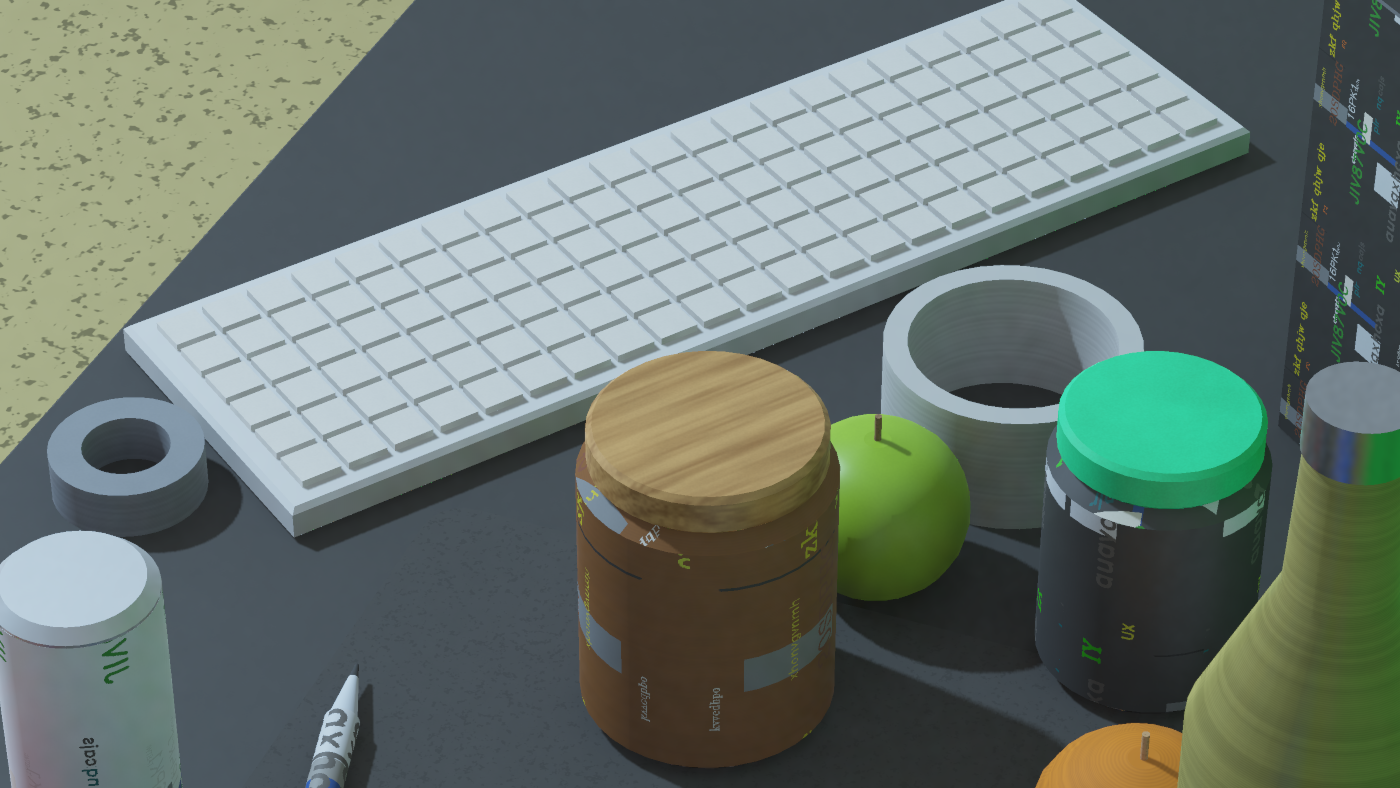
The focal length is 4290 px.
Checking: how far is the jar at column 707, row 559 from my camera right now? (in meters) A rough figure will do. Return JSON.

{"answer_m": 1.4}

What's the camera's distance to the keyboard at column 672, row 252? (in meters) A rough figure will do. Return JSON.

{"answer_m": 1.6}

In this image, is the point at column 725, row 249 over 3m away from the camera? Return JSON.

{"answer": false}

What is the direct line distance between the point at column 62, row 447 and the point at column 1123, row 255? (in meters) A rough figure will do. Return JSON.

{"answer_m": 0.4}

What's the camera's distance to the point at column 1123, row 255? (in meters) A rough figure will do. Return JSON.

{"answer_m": 1.7}

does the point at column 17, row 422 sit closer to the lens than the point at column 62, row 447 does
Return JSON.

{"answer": false}

